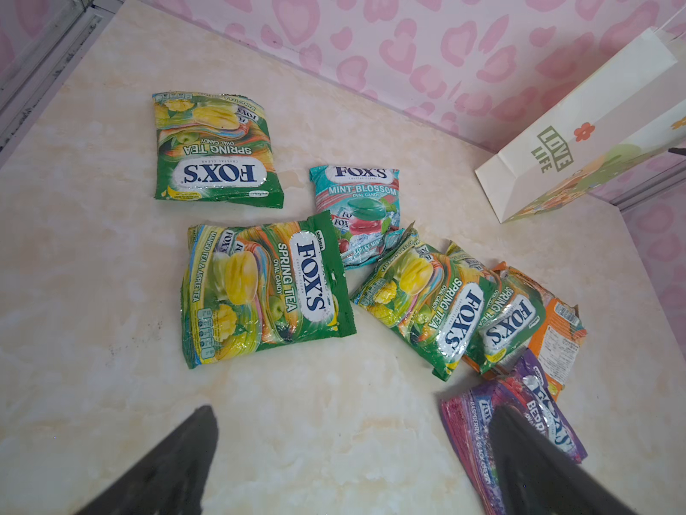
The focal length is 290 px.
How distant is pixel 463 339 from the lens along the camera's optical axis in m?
0.337

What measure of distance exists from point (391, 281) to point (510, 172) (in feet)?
1.086

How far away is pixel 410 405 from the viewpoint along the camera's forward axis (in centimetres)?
33.1

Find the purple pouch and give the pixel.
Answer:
(526, 414)

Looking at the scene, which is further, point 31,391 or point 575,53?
point 575,53

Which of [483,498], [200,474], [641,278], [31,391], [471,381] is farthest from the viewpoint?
[641,278]

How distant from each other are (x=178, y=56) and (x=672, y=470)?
946 mm

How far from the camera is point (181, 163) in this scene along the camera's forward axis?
32.4cm

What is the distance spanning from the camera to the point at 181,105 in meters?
0.351

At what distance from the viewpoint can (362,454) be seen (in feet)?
0.961

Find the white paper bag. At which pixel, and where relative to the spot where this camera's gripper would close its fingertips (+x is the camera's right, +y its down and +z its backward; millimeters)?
(597, 134), offset (354, -212, -297)

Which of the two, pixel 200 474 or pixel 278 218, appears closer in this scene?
pixel 200 474

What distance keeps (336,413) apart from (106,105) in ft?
1.381

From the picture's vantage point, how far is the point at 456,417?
324 mm

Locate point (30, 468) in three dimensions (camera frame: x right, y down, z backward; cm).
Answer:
(-22.5, 14.2, -21.4)

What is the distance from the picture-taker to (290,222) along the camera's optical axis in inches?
13.62

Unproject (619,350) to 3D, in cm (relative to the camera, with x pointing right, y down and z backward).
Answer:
(50.2, 15.7, -50.4)

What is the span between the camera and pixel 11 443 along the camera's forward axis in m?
0.216

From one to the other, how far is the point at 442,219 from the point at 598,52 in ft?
1.245
